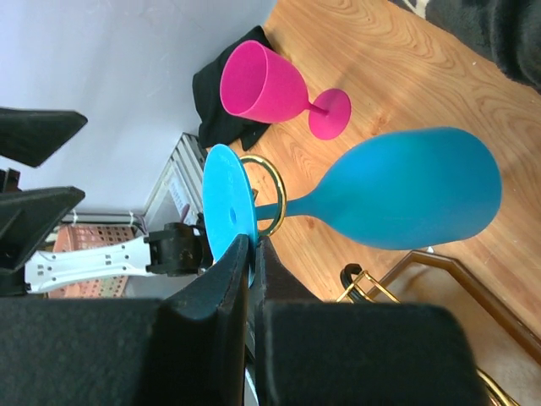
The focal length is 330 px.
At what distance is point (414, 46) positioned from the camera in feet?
1.30

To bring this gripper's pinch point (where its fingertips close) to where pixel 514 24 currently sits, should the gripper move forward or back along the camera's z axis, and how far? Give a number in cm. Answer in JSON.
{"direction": "forward", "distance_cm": 4.2}

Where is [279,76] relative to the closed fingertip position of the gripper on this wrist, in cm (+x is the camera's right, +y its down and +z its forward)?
(1.9, -15.4, 20.6)

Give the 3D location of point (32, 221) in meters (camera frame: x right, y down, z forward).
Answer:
(-0.156, 0.014, 0.216)

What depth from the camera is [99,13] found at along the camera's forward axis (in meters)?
0.52

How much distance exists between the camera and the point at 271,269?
0.331ft

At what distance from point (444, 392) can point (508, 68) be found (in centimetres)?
27.5

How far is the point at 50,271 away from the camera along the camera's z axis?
1.672 feet

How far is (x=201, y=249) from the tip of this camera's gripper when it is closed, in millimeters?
453

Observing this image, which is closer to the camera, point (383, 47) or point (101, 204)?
point (383, 47)

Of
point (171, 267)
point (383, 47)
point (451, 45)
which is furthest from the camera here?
point (171, 267)

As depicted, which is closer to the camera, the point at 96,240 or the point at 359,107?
the point at 359,107

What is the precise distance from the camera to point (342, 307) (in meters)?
0.03

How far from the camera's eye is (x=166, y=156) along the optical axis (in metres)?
0.82

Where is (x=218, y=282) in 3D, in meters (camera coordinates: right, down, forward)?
(-0.014, 0.022, 0.091)

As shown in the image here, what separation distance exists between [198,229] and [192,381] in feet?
2.09

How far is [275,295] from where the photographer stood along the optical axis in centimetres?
8.1

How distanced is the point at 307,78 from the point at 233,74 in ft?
0.53

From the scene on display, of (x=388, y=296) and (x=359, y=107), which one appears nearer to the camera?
(x=388, y=296)

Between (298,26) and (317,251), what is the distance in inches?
14.39

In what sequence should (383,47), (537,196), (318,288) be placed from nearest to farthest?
(537,196), (383,47), (318,288)

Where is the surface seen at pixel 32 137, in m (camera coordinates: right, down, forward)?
(-0.182, -0.049, 0.252)

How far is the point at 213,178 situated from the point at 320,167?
0.33 meters

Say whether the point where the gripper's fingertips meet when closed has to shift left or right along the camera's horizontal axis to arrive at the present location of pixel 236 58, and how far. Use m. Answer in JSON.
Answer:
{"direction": "left", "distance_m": 0.031}

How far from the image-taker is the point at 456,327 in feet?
0.10

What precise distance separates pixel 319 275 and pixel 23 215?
0.37 m

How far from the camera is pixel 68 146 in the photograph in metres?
0.67
